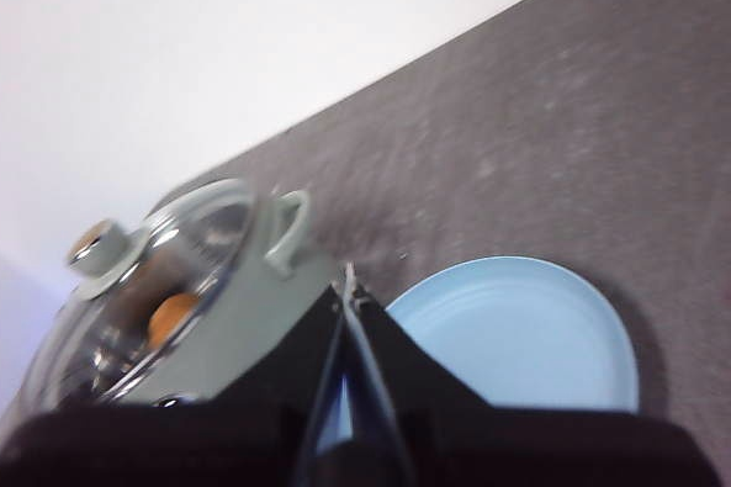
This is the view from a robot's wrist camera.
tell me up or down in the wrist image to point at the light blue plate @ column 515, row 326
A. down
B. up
A.
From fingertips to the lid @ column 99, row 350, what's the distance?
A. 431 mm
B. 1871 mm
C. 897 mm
A.
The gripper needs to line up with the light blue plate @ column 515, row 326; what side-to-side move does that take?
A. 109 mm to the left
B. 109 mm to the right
B.
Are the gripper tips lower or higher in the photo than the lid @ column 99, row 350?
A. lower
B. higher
B.
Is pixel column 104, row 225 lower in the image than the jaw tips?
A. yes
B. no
B.
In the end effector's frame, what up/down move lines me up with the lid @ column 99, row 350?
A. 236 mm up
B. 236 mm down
B.
